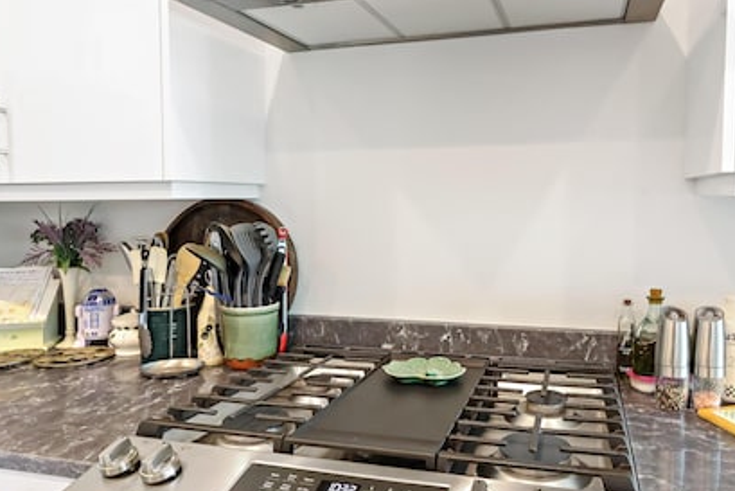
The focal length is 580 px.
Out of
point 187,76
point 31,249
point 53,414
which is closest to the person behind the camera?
point 53,414

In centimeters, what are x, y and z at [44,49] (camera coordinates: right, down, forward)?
(-72, -44, 144)

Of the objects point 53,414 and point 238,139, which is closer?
point 53,414

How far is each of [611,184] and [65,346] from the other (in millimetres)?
1489

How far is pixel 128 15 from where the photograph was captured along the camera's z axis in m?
1.35

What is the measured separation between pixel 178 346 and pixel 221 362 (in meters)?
0.11

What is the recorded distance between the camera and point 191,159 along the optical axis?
1.40m

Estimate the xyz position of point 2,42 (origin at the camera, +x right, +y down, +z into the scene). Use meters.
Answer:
(-0.83, -0.47, 1.48)

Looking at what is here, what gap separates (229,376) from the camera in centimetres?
137

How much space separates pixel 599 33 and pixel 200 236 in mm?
1146

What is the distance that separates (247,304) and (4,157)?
0.67 m

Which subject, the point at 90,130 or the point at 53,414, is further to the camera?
the point at 90,130

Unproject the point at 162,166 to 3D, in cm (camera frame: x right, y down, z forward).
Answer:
(-44, -17, 136)

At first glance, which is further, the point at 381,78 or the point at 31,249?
the point at 31,249

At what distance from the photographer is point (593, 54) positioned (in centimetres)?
131

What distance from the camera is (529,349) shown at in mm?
1355

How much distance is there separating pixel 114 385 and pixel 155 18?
2.60 feet

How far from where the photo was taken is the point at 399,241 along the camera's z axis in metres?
1.52

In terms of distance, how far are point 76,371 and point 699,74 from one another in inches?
60.3

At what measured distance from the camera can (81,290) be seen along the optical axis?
1.80m

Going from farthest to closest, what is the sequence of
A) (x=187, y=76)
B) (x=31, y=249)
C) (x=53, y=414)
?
(x=31, y=249) → (x=187, y=76) → (x=53, y=414)

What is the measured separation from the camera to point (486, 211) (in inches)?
56.1

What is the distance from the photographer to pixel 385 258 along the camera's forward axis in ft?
5.03
